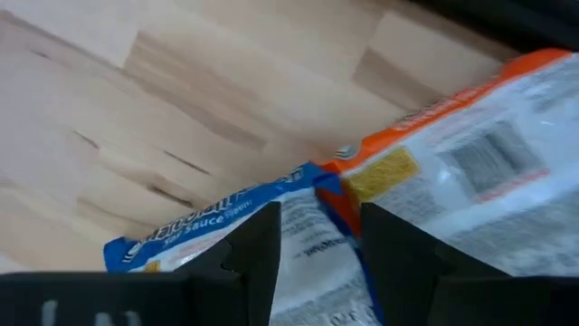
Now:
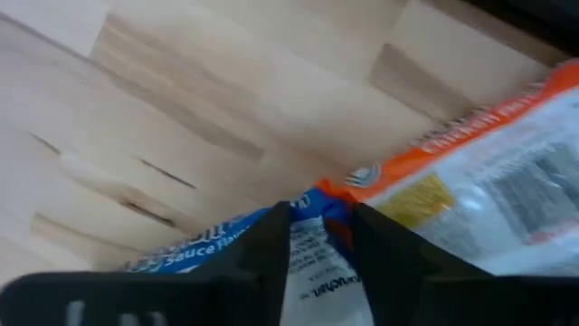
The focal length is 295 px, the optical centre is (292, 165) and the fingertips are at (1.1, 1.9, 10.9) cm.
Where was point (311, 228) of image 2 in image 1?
[303, 197]
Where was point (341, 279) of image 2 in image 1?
[330, 241]
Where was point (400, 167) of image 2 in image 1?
[376, 143]
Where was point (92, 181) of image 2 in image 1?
[125, 170]
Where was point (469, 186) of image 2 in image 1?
[431, 156]
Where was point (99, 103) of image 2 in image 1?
[130, 105]
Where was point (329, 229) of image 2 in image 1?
[320, 198]
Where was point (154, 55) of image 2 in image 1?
[175, 65]
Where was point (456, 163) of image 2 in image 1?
[421, 138]
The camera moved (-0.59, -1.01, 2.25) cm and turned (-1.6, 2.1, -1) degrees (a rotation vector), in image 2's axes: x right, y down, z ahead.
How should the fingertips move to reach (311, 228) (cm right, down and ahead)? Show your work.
Match in image 1: (303, 197)
Lens distortion: small
Corrected for the turn = (303, 197) rotated by (1.6, -2.1, 1) degrees = (292, 189)
Shift in y = 189 − 228 = -39 px
Pixels from centre = 189 − 165 = 24 px
Depth = (focal length × move down − pixels from centre × move ahead) / shift = (295 × (-1.01) − 24 × 2.25) / (-39) = (-297.95 − 54) / (-39) = -351.95 / (-39) = 9.0 cm
Right of the camera = (x − centre x) × depth / focal length = (311 − 292) × 9.0 / 295 = 0.6 cm
Down from the camera = (y − centre y) × depth / focal length = (228 − 165) × 9.0 / 295 = 1.9 cm
From the fingertips = (right, down, depth) − fingertips = (0.6, 1.9, 9.0) − (1.1, 1.9, 10.9) = (-0.5, 0.0, -1.9) cm
Would closing now pinch that exact spot? yes
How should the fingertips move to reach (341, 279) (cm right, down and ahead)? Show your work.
Match in image 1: (330, 241)
Lens distortion: small
Corrected for the turn = (330, 241) rotated by (1.6, -2.1, 1) degrees = (318, 233)
Shift in y = 233 − 279 = -46 px
Pixels from centre = 233 − 165 = 68 px
Depth = (focal length × move down − pixels from centre × move ahead) / shift = (295 × (-1.01) − 68 × 2.25) / (-46) = (-297.95 − 153) / (-46) = -450.95 / (-46) = 9.8 cm
Right of the camera = (x − centre x) × depth / focal length = (341 − 292) × 9.8 / 295 = 1.6 cm
Down from the camera = (y − centre y) × depth / focal length = (279 − 165) × 9.8 / 295 = 3.8 cm
From the fingertips = (right, down, depth) − fingertips = (1.6, 3.8, 9.8) − (1.1, 1.9, 10.9) = (0.5, 1.9, -1.1) cm
Would closing now pinch that exact spot? maybe
